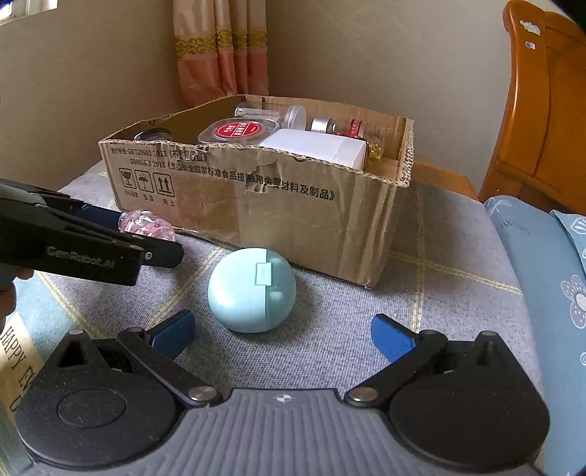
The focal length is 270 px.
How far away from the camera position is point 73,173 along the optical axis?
47.0 cm

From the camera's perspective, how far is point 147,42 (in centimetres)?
47.9

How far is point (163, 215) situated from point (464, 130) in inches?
34.17

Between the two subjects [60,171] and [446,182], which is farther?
[60,171]

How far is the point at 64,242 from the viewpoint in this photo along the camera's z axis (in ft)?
0.284

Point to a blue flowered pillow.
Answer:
(549, 263)

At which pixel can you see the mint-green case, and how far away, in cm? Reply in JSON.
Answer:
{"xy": [252, 289], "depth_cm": 14.5}

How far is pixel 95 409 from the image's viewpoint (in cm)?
4.2

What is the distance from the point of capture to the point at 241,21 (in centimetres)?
51.0

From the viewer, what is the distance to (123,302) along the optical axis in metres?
0.159

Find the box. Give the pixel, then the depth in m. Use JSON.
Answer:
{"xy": [293, 208], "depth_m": 0.155}

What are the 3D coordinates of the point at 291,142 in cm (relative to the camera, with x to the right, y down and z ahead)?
(0.6, -9.2, 21.9)

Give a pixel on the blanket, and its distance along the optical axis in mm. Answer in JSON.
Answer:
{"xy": [440, 293], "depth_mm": 171}

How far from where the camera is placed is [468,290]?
0.173 meters

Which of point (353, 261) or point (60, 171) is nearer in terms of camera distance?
point (353, 261)

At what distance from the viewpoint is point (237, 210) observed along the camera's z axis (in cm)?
17.3

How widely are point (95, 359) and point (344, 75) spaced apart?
92.5 cm

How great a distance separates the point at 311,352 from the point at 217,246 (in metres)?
0.109

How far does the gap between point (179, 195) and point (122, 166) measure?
0.069 m

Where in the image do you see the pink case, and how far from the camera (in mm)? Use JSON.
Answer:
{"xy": [147, 225], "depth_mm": 183}

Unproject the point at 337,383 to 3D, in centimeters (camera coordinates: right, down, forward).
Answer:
(2.7, 6.7, 12.6)

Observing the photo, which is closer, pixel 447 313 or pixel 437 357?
pixel 437 357
